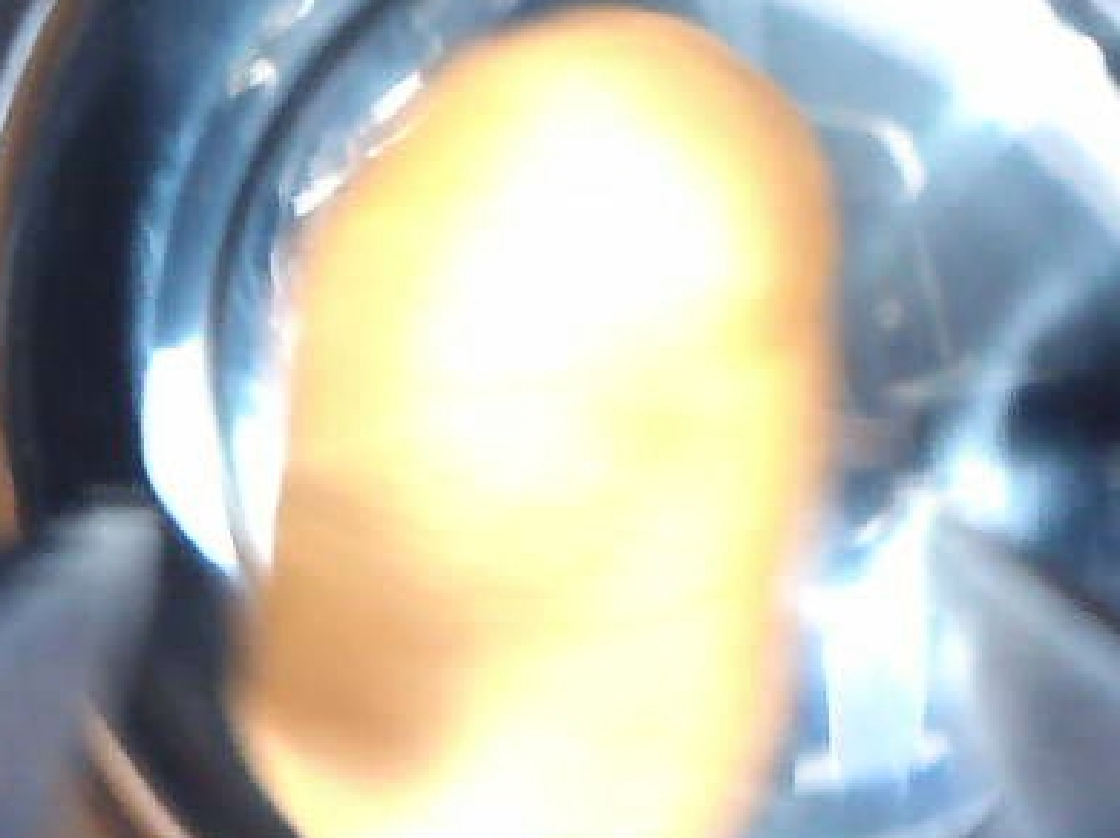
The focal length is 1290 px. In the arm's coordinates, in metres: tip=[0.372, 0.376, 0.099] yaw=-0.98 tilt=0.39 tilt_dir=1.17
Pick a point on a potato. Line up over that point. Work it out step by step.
Potato: pixel (539, 450)
Where the gripper would land: (542, 523)
Error right in the image ≈ 0.003 m
Error up in the image ≈ 0.011 m
Image right, in the arm's axes = (cos(yaw), sin(yaw)) = (cos(-0.98), sin(-0.98)) = (0.557, -0.830)
Image up, in the arm's axes = (-sin(yaw), cos(yaw)) = (0.830, 0.557)
Move = error right · image right + error up · image up = 0.003 · (0.557, -0.830) + 0.011 · (0.830, 0.557) = (0.011, 0.004) m
Target = tip + move = (0.372, 0.376) + (0.011, 0.004) = (0.383, 0.380) m
Distance to move = √(0.011² + 0.004²) = 0.012 m
Lined up before moving (within 0.02 m)? 0.012 < 0.02, so yes
